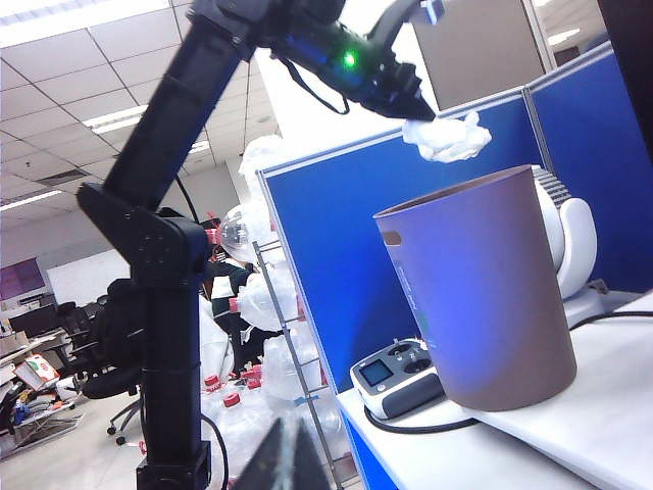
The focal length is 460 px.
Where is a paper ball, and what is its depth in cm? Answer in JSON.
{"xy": [447, 138], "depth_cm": 53.4}
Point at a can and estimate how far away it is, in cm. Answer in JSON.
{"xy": [480, 291], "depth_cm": 50.9}
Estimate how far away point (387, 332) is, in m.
0.912
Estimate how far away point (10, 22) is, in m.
2.699
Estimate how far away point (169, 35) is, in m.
3.526
